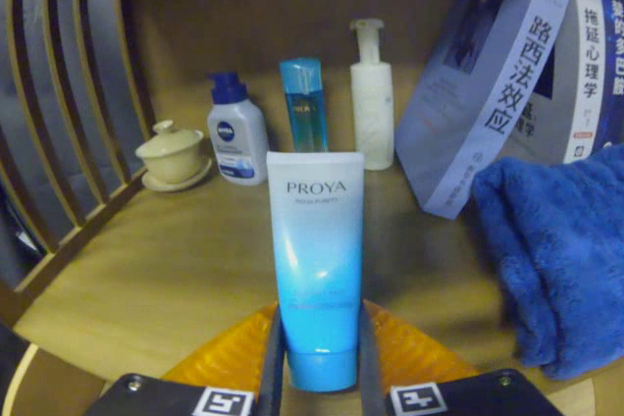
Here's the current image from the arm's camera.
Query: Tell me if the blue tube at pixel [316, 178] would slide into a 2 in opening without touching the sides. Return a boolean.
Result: True
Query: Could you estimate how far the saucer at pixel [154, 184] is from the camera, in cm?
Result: 34.7 cm
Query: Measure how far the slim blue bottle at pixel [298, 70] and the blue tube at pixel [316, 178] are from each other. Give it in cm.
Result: 22.2 cm
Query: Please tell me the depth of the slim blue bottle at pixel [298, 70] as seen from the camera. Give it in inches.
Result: 11.6 in
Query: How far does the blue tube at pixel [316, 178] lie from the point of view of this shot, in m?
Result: 0.113 m
